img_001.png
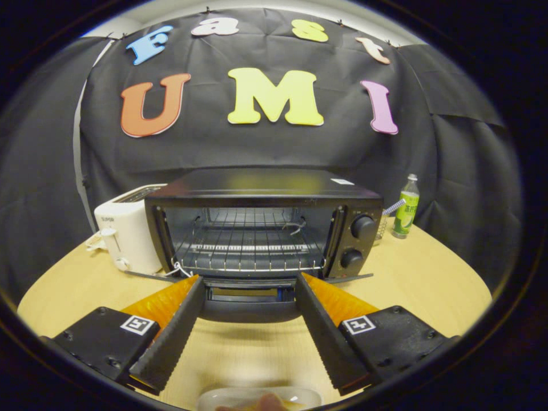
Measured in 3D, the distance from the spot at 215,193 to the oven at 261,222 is 24.7 cm.
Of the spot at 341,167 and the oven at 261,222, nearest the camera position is the oven at 261,222.
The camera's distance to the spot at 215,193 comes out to 22.2 cm.
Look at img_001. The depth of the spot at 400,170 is 70.2 cm.
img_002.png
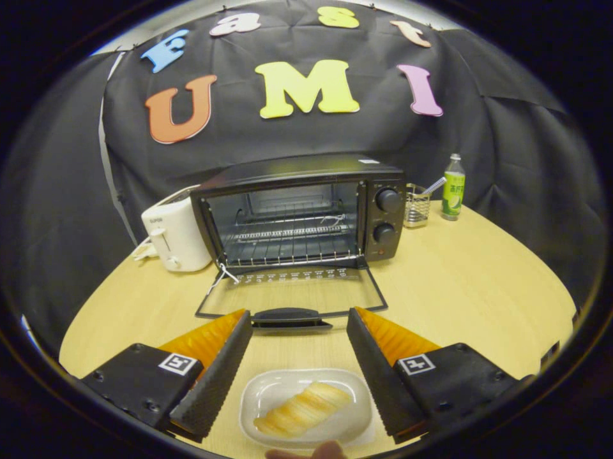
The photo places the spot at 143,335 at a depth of 23.2 cm.
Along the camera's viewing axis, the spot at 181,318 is 27.8 cm out.
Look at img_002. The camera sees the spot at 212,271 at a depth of 39.2 cm.
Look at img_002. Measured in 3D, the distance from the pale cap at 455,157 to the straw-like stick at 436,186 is 13.6 cm.
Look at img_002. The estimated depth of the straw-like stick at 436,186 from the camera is 42.1 cm.
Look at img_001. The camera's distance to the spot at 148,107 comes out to 49.7 cm.
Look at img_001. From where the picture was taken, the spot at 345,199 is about 22.9 cm away.
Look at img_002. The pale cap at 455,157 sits 42.1 cm from the camera.
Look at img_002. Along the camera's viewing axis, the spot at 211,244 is 33.1 cm out.
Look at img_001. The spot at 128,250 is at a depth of 24.8 cm.
